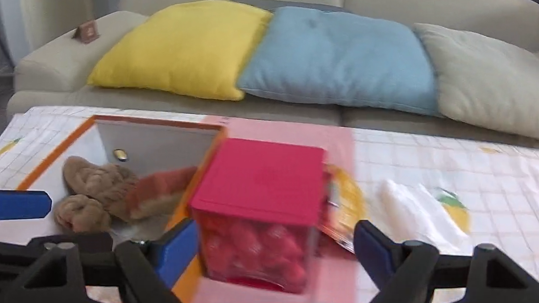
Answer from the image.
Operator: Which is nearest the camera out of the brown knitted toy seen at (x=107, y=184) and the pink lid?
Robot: The pink lid is nearer.
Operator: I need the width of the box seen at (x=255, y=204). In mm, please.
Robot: About 116 millimetres, judging by the image.
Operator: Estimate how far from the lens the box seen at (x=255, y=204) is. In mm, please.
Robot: About 297 millimetres from the camera.
